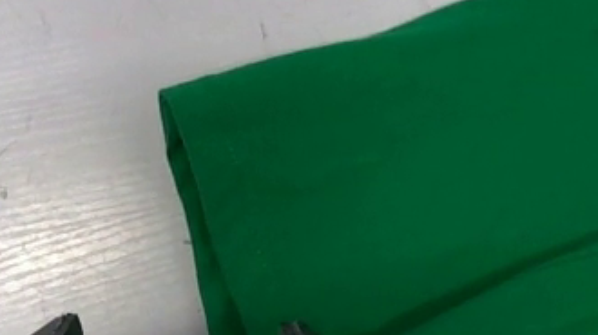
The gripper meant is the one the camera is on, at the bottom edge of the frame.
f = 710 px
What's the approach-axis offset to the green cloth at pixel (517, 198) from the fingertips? Around 100mm
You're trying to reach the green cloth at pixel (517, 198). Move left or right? Right
